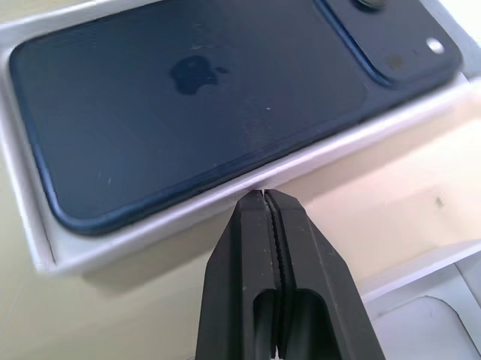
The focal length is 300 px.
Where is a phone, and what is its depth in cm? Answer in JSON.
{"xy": [125, 149], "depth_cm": 9.3}
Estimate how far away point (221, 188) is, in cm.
9.4
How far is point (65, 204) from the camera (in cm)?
8.6
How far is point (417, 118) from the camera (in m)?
0.117
